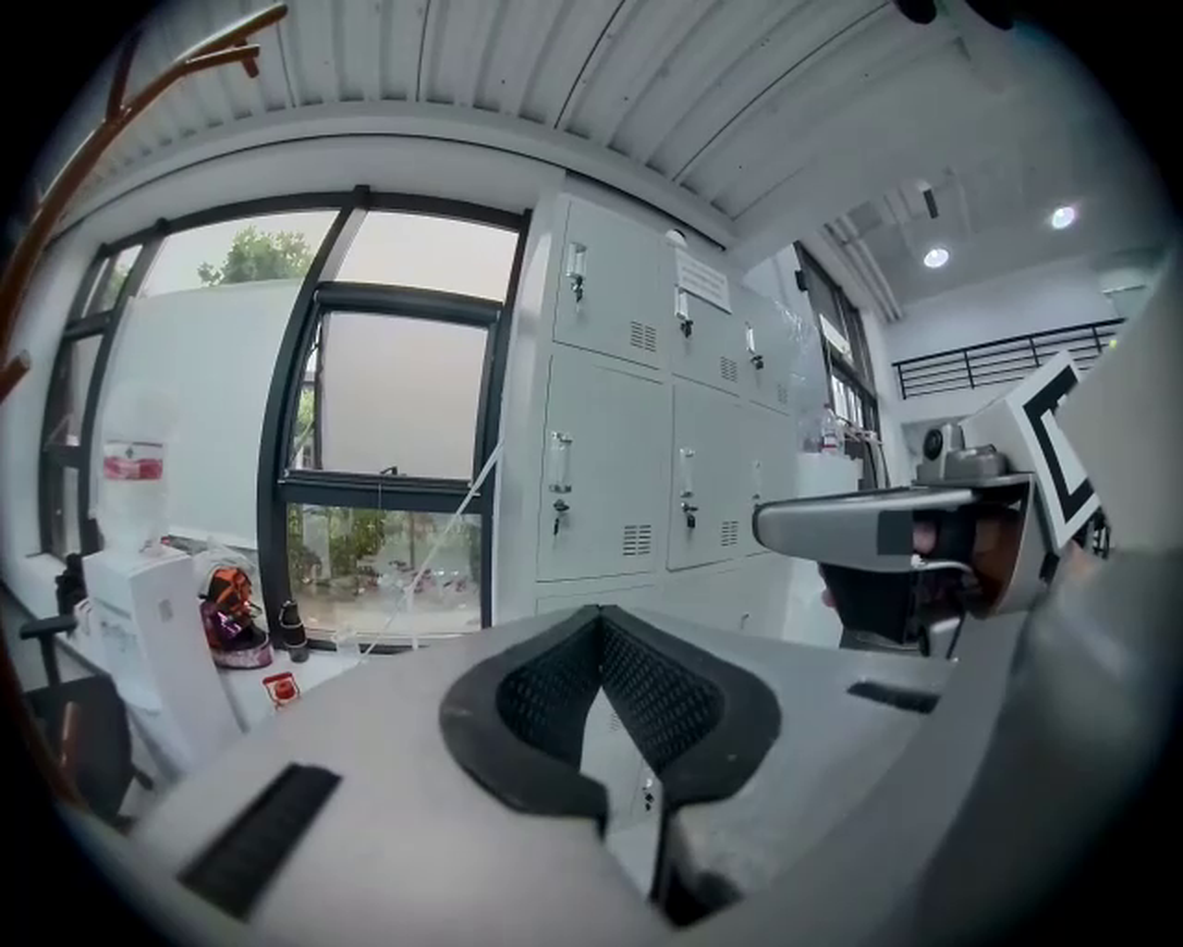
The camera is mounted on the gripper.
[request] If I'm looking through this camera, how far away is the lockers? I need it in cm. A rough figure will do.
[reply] approx. 55 centimeters
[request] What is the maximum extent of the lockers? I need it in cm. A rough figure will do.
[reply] approx. 44 centimeters
